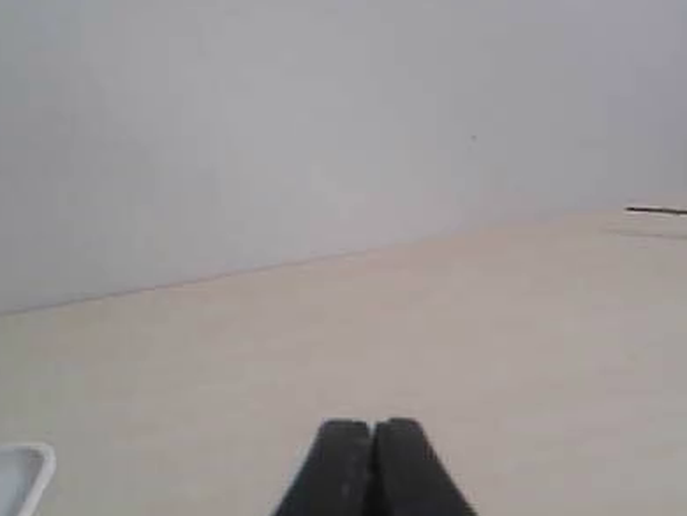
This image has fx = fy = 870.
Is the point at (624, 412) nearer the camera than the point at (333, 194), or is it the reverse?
point at (624, 412)
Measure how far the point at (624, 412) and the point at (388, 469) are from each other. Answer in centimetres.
39.4
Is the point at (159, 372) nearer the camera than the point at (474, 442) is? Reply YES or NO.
NO
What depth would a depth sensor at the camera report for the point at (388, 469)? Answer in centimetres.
10.0
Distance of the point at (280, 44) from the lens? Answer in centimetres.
62.6
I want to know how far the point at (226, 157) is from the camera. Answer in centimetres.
66.5
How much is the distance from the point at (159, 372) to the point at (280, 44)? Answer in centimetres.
24.7
